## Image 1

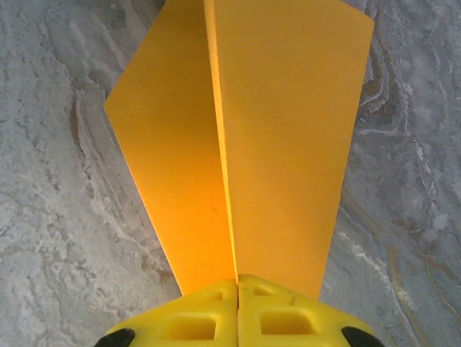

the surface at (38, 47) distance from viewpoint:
12.9 cm.
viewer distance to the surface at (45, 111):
12.0 cm.
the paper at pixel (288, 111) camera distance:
13.9 cm.
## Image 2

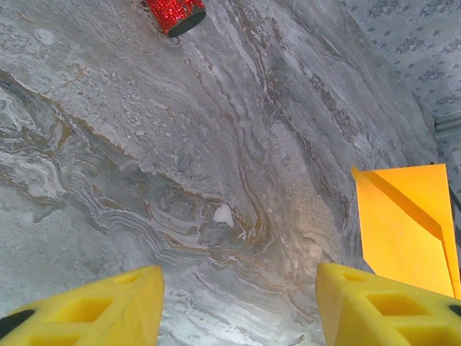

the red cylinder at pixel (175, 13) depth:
21.1 cm.
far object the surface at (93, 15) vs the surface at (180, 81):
The surface at (180, 81).
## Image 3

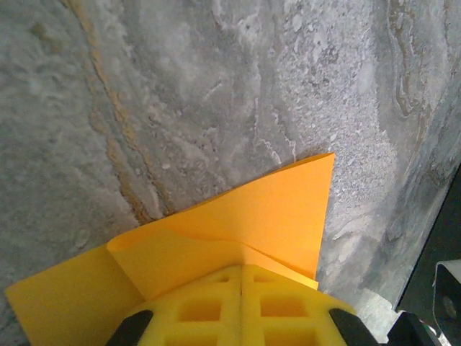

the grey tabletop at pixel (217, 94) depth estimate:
6.6 cm.
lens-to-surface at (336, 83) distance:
9.7 cm.
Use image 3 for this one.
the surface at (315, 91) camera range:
9.0 cm.
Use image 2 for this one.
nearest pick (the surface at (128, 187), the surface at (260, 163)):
The surface at (128, 187).
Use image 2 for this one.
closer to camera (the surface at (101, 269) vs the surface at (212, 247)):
The surface at (101, 269).
